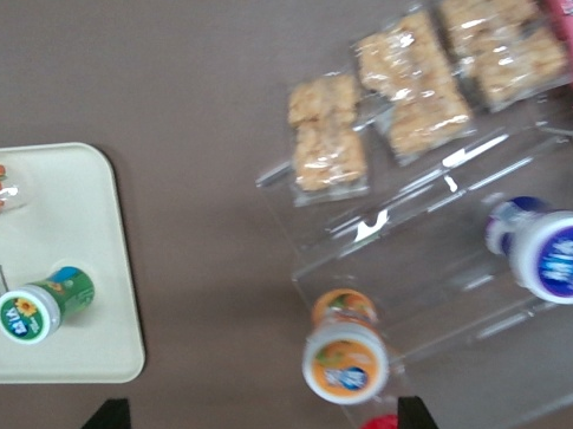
you're the gripper. is the green gum at (41, 304) less than 500 mm from your fingertips? (yes/no)
Answer: Yes
